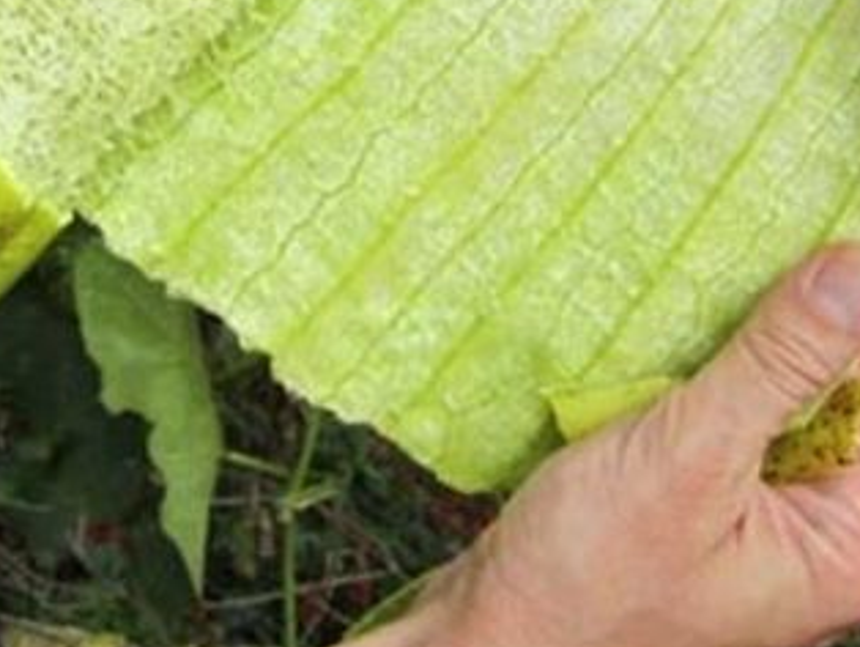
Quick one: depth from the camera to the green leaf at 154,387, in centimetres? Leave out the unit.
91

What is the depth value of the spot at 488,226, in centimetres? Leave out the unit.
84

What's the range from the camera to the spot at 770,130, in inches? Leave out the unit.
33

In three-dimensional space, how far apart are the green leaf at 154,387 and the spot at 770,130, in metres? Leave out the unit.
0.19

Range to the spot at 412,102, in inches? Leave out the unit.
33

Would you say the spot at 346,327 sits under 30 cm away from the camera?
No

